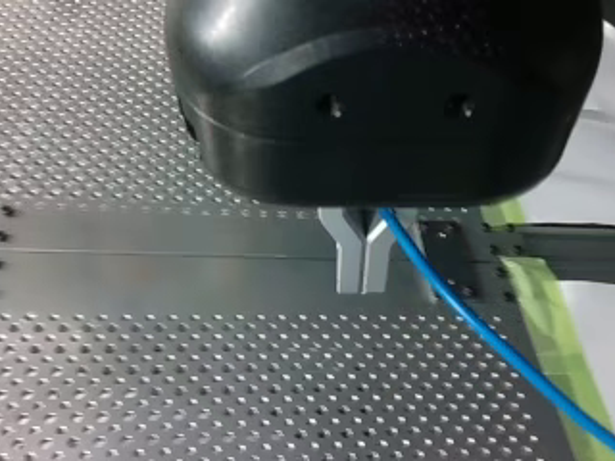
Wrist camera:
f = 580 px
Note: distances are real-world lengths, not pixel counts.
dist the point at column 173, row 298 to the point at column 49, row 248? No need to be exact. Say it as you would aloud.
Thirteen centimetres.

The point at column 521, row 292 — depth? No need to be exact. Say it as you would aloud.
Sixty-one centimetres.

camera to the point at column 368, row 410 distance pls
No need to be exact. Say it as you would aloud.
Fifty-one centimetres.

